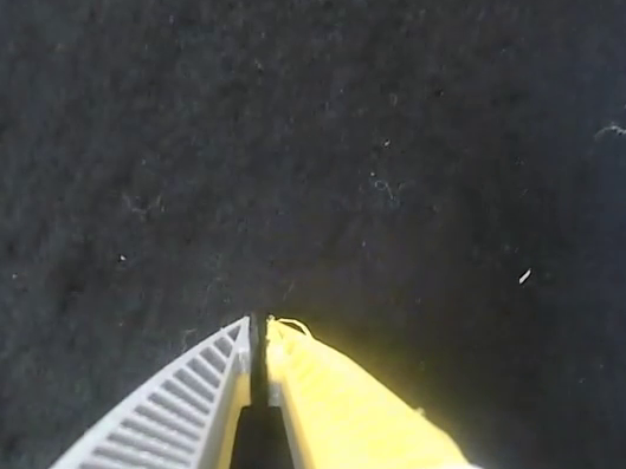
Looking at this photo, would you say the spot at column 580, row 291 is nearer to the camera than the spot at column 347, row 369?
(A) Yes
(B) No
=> (B)
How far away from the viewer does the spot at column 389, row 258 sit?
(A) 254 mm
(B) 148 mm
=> (B)
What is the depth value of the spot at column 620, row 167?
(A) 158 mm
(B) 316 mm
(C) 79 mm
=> (A)
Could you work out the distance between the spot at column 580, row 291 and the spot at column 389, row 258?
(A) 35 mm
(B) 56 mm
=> (B)
